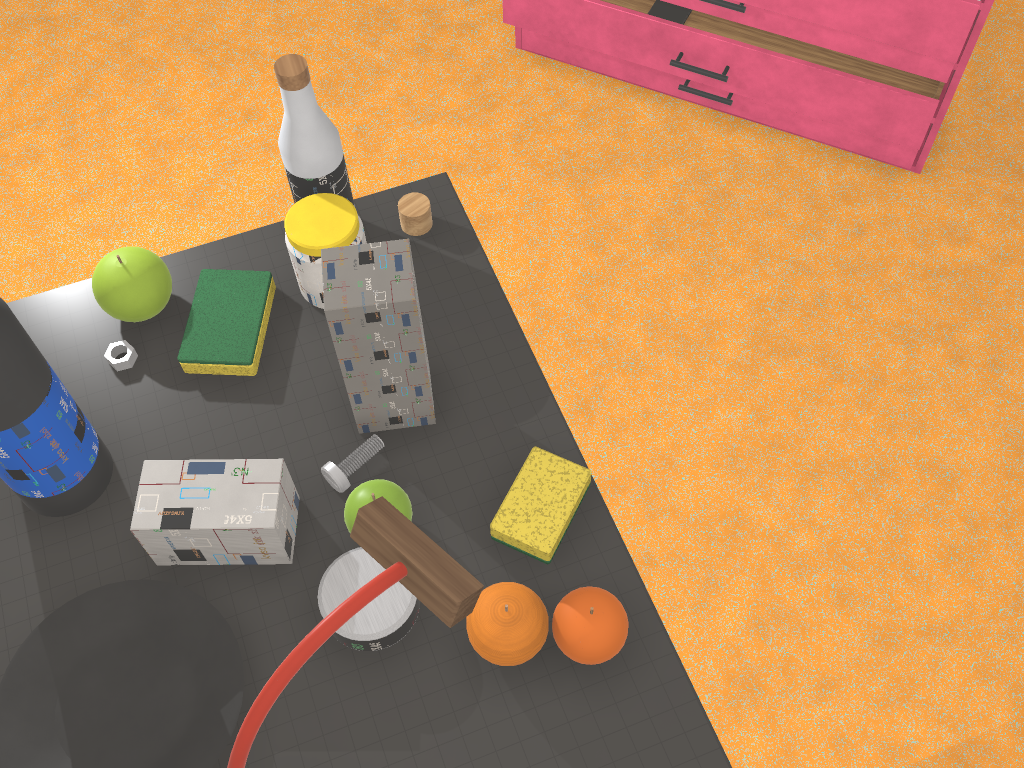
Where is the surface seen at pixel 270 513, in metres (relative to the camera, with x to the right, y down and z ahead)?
(-0.203, 0.109, 0.914)

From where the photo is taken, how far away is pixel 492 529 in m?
0.961

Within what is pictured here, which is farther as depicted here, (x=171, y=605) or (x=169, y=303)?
(x=169, y=303)

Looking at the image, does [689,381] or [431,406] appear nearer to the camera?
[431,406]

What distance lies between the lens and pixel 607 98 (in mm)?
2238

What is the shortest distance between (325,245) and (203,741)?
0.455 m

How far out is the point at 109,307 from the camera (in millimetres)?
1075

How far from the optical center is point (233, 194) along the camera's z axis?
6.952 feet

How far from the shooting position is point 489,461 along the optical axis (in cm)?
102.4

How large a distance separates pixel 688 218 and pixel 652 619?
1.256 metres

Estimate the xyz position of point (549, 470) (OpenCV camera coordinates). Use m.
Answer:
(0.034, 0.079, 0.987)

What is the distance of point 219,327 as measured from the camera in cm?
108.1

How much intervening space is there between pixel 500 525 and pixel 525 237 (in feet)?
3.804

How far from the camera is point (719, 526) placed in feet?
5.656

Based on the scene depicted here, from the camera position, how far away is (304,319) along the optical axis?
111.6 centimetres

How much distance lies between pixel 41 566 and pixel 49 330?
10.40 inches

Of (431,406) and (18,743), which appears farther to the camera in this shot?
(431,406)
